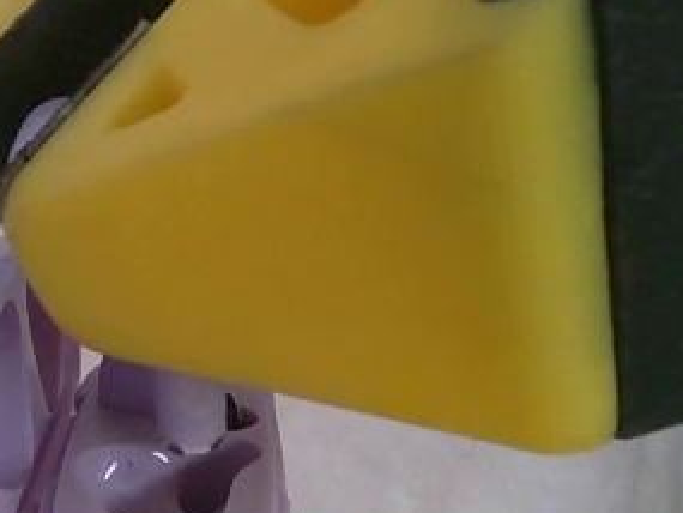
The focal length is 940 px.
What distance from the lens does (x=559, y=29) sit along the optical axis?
0.044m

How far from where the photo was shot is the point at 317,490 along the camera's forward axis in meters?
0.431

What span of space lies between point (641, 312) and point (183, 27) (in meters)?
0.032

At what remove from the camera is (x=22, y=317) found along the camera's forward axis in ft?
0.265

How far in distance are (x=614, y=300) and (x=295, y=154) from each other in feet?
0.066

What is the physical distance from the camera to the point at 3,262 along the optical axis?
0.080 metres

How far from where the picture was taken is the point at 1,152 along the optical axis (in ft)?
0.244

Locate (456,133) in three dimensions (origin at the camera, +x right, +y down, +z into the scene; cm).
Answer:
(0.5, -0.6, 4.8)

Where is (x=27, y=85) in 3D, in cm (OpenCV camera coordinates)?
(-2.5, -1.4, 7.3)

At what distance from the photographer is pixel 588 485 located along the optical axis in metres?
0.515

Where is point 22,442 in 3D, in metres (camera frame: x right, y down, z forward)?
(-0.028, 0.016, 0.079)

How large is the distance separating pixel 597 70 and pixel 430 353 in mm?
21

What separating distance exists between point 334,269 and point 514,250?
11 mm

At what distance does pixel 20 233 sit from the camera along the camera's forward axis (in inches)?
2.44

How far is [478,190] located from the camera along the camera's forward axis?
51 mm

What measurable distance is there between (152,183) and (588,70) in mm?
25

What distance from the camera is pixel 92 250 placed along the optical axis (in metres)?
0.061
